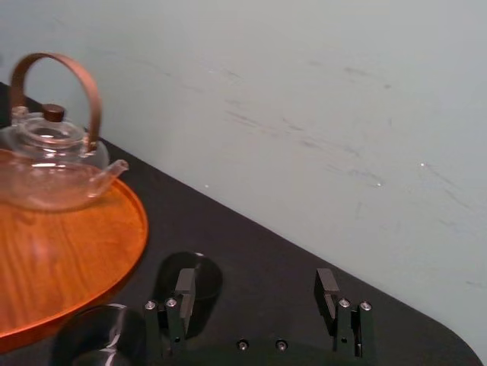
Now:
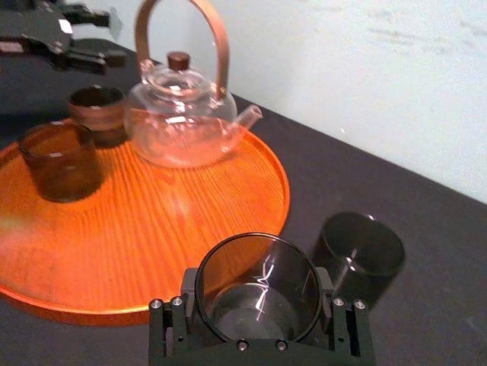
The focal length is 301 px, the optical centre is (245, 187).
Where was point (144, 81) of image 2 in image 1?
[14, 126]
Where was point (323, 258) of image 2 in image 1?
[158, 288]
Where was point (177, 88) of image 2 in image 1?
[49, 136]
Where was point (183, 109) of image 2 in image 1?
[52, 156]
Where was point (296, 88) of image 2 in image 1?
[170, 147]
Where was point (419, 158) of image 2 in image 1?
[262, 213]
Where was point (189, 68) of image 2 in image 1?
[63, 119]
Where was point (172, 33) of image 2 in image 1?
[58, 80]
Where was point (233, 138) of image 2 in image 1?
[101, 186]
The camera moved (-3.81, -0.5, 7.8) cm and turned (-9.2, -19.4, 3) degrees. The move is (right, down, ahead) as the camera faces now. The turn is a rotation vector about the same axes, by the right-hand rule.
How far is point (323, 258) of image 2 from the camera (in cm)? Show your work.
In image 1: (158, 288)
Lens distortion: small
Without the rotation = (158, 288) rotated by (9.2, 19.4, -3) degrees = (267, 235)
Shift in x = 267 - 323 = -56 px
Pixels from centre = 267 - 245 = 22 px
Depth = (focal length × move right - pixels from centre × move ahead) / shift = (301 × (-3.81) - 22 × 7.8) / (-56) = (-1146.81 - 171.6) / (-56) = -1318.41 / (-56) = 23.5 cm
